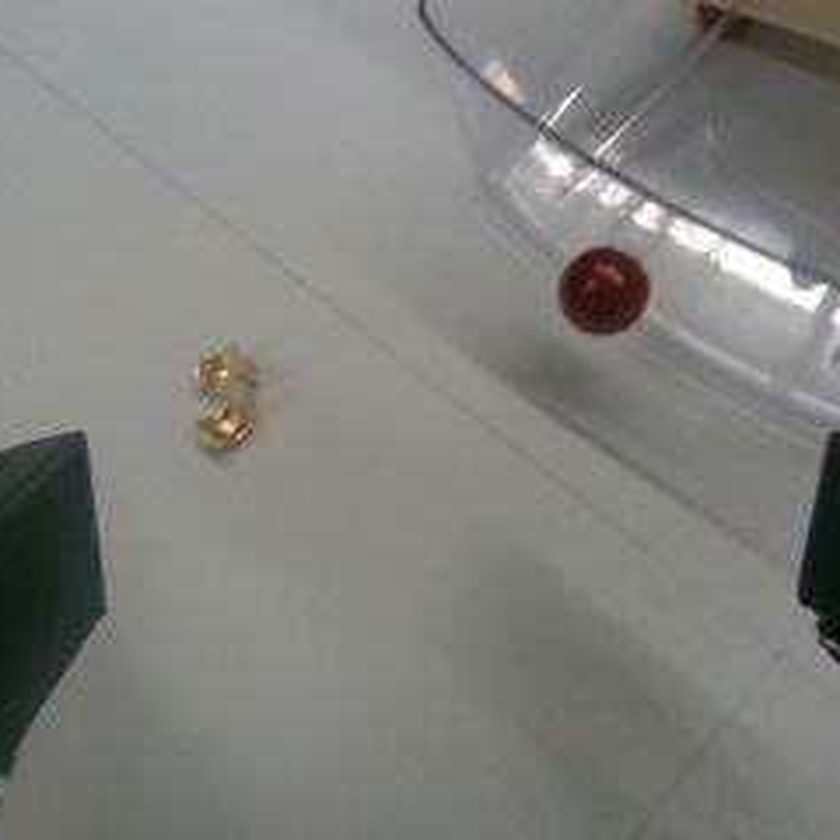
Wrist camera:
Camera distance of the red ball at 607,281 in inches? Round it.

The camera sees the red ball at 607,281 at a depth of 6 inches.

